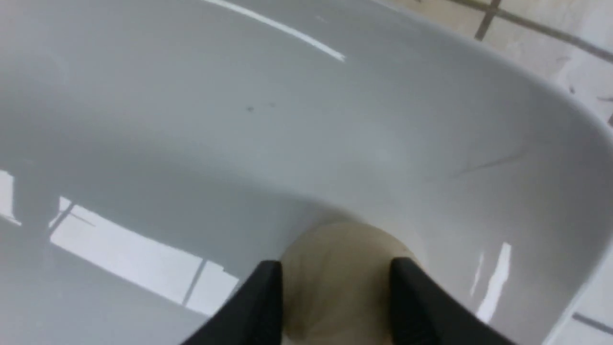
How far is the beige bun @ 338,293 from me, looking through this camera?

That's 124 mm.

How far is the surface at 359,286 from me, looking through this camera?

That's 124 mm.

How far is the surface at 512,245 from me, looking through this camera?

That's 140 mm.

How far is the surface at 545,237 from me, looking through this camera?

That's 138 mm.

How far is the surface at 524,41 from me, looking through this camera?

That's 134 mm.

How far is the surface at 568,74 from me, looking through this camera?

That's 136 mm.

